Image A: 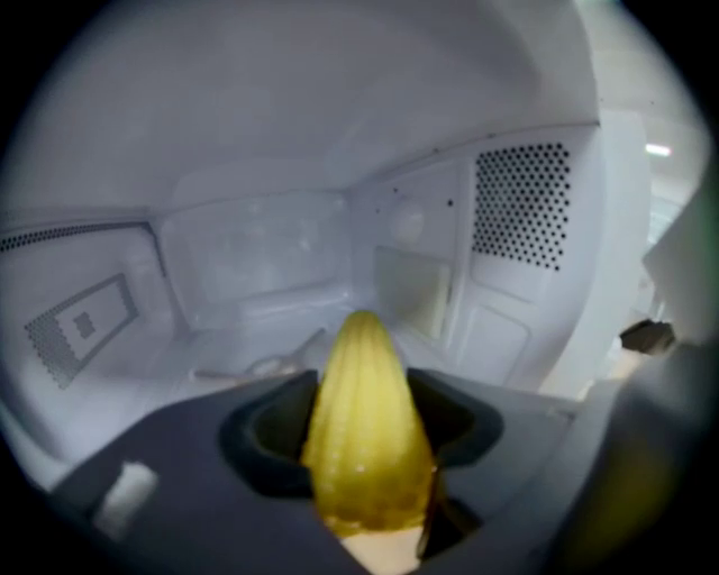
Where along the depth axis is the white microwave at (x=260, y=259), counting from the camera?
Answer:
Estimated at 8.5 inches.
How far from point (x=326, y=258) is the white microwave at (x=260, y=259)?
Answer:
They're about 3.8 inches apart.
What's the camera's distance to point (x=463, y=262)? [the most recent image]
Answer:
Roughly 3.9 inches from the viewpoint.
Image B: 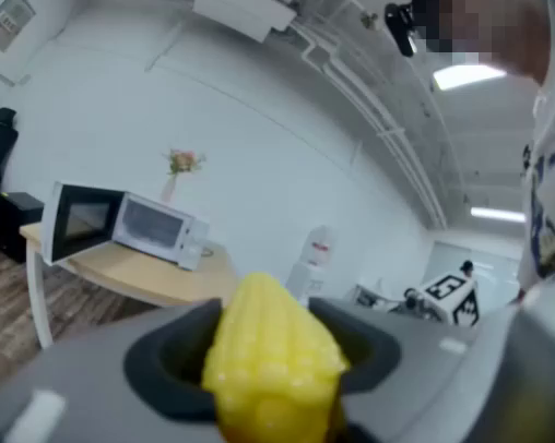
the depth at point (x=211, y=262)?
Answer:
36.9 inches, roughly.
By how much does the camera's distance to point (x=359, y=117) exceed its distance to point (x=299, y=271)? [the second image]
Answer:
Something like 16.1 inches.
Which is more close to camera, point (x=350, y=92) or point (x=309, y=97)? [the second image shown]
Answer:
Point (x=350, y=92) is nearer.
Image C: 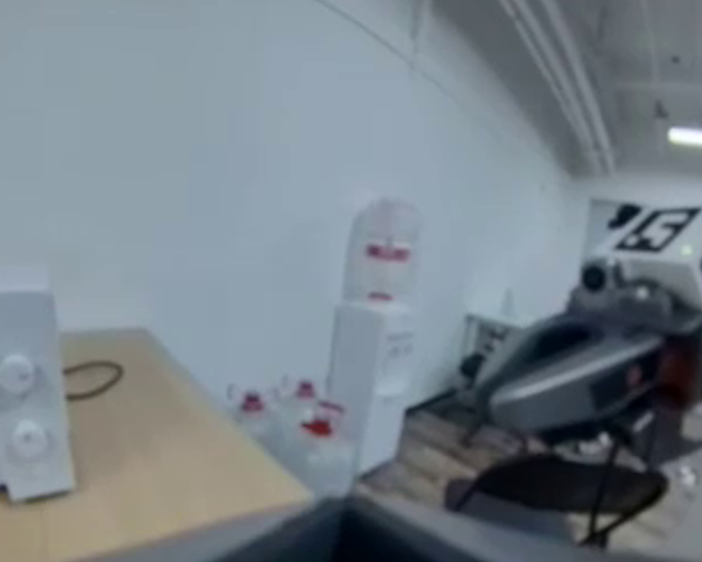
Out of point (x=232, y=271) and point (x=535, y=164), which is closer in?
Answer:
The nearer one is point (x=232, y=271).
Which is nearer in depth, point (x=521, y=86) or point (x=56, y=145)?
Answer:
It looks like point (x=56, y=145) is nearer.
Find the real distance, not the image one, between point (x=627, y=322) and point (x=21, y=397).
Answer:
The distance is about 20.1 inches.
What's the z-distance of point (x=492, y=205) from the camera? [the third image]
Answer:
About 99.7 inches.
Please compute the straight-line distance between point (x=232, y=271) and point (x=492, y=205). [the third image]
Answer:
They're about 81.5 inches apart.
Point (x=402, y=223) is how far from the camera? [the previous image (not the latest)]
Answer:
115.4 inches, roughly.
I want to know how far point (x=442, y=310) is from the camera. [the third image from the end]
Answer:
4.8 inches, roughly.
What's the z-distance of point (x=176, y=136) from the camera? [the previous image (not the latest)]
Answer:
Looks like 46.3 inches.
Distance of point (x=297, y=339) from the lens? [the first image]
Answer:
Looks like 7.9 inches.
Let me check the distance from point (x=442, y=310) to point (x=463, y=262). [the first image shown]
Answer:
About 1.6 inches apart.
